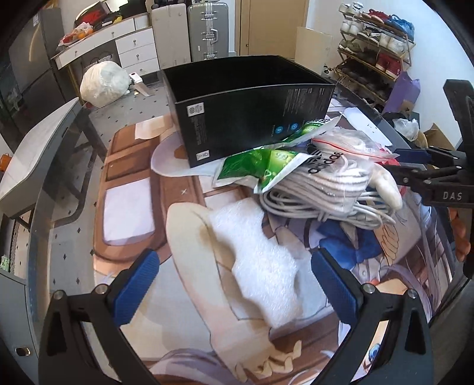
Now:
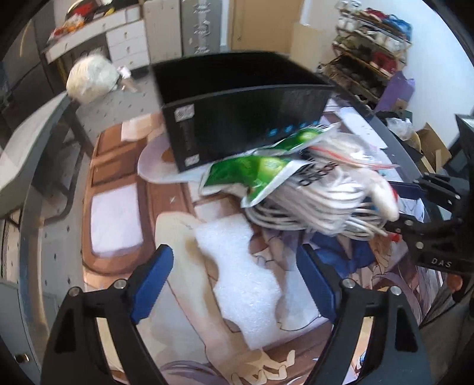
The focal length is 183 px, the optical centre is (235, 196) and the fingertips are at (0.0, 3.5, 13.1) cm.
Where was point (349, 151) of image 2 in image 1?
[352, 143]
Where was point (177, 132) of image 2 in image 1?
[188, 129]
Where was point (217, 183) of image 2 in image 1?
[229, 175]
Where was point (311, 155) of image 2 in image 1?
[317, 148]
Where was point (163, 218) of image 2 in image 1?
[174, 208]
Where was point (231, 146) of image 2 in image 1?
[240, 142]
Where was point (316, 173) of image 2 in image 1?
[323, 162]
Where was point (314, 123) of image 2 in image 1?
[318, 119]
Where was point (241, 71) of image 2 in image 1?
[249, 74]
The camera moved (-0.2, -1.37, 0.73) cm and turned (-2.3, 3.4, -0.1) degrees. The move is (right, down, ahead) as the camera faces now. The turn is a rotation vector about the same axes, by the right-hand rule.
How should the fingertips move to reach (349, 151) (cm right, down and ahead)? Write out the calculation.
Same point in image 1: (352, 143)
Lens distortion: too large to triangulate
Estimated depth ≈ 12.4 cm
Right of the camera ≈ 9.3 cm
Down from the camera ≈ -3.7 cm
From the fingertips = (right, down, depth) - fingertips = (9.3, -3.7, 12.4) - (0.0, 3.5, 13.1) = (9.3, -7.2, -0.7) cm
Between the fingers? no
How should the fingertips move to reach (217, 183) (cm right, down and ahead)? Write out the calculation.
Same point in image 1: (229, 175)
Lens distortion: small
With the camera's turn undone = (229, 175) rotated by (2.3, -3.4, 0.1) degrees = (218, 167)
Shift in y = 167 - 183 = -16 px
Pixels from centre = 167 - 196 = -29 px
Depth = (focal length × move down - pixels from centre × move ahead) / shift = (183 × (-1.37) - (-29) × 0.73) / (-16) = (-250.71 - (-21.17)) / (-16) = -229.54 / (-16) = 14.3 cm
Right of the camera = (x - centre x) × depth / focal length = (217 - 235) × 14.3 / 183 = -1.4 cm
Down from the camera = (y - centre y) × depth / focal length = (183 - 196) × 14.3 / 183 = -1.0 cm
From the fingertips = (right, down, depth) - fingertips = (-1.4, -1.0, 14.3) - (0.0, 3.5, 13.1) = (-1.4, -4.5, 1.2) cm
Between the fingers? no
